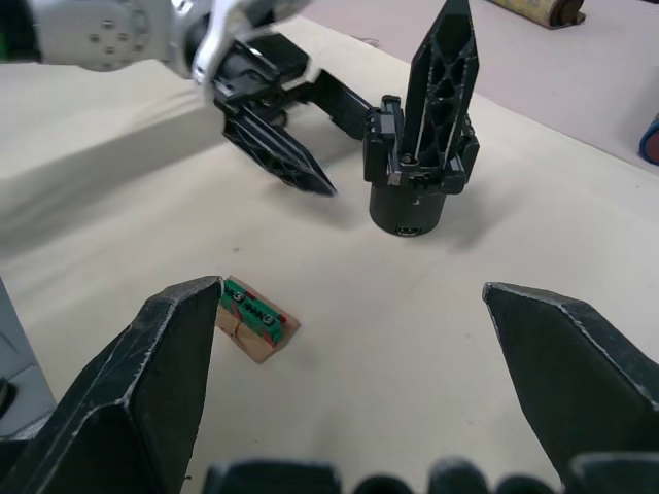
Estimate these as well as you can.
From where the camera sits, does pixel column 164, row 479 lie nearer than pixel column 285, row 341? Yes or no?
Yes.
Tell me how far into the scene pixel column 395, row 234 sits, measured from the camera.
Approx. 247 mm.
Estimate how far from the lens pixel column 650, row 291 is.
Approx. 215 mm.
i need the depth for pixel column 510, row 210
Approx. 260 mm.
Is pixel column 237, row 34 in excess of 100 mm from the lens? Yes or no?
Yes.
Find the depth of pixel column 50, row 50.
Approx. 232 mm.
